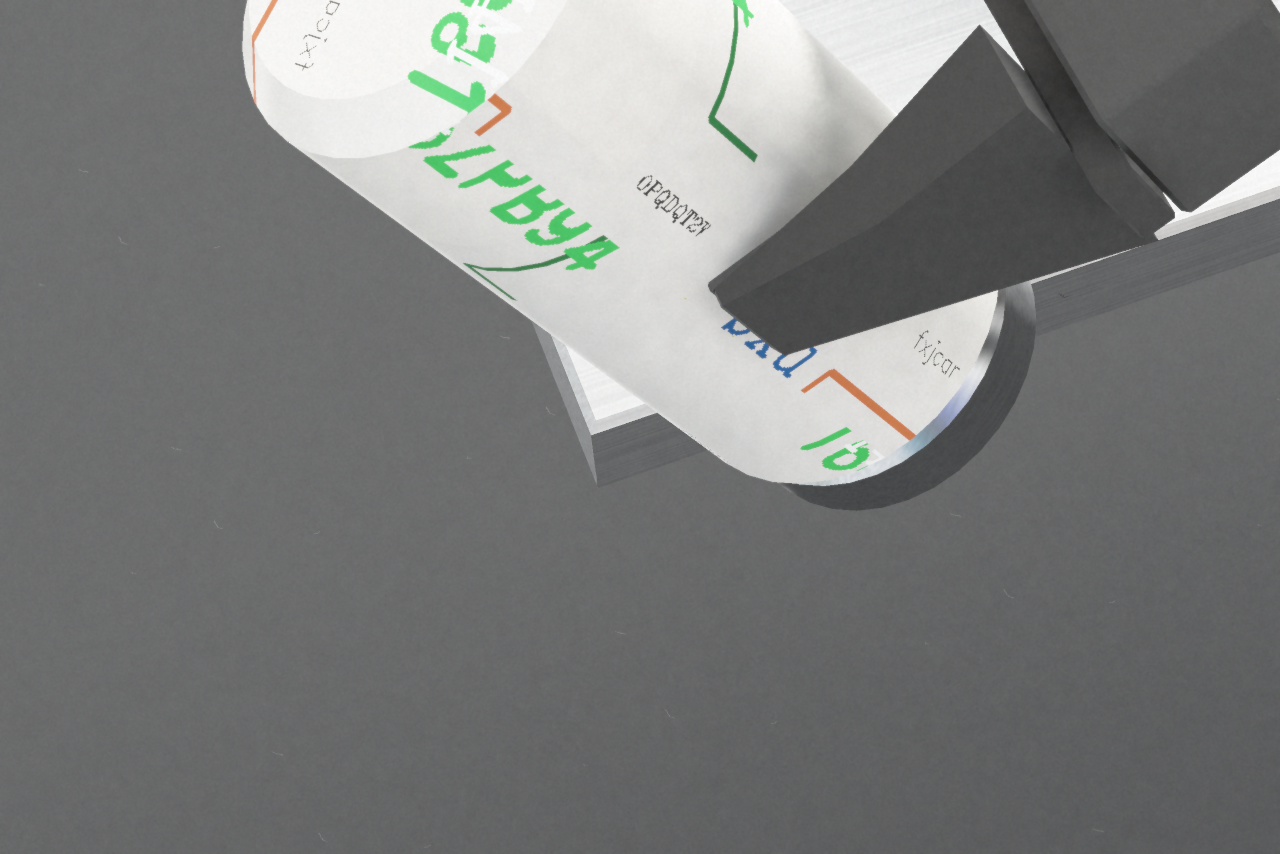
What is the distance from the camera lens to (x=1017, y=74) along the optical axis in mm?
462

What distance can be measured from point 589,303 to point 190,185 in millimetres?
1081

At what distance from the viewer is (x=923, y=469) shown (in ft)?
1.778

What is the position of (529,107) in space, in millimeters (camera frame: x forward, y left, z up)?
(447, 15, 43)

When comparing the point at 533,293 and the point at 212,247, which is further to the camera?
the point at 212,247

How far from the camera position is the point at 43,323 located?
1.514m

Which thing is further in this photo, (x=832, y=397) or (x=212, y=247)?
(x=212, y=247)

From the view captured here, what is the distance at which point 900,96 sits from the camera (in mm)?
737

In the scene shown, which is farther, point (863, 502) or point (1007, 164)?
point (863, 502)

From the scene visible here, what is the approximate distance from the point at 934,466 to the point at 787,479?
0.025 metres

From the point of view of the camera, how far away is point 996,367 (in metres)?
0.539

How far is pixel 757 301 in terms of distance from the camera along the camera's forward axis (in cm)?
48.2

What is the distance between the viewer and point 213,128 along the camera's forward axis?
5.110ft

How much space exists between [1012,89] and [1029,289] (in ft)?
0.333

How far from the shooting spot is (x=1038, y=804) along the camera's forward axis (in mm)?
1386

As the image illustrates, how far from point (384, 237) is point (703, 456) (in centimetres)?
18.8

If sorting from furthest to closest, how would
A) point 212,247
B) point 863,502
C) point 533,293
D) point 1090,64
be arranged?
point 212,247 → point 863,502 → point 533,293 → point 1090,64

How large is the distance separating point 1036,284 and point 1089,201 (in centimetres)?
24.8

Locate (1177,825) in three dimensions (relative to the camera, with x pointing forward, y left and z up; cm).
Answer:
(137.9, -22.5, -16.7)

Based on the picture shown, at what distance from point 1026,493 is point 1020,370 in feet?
3.002

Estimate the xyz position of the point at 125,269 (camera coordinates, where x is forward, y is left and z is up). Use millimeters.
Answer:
(1525, 238, 73)

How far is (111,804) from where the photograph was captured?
1.405 metres

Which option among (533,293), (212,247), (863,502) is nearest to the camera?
(533,293)
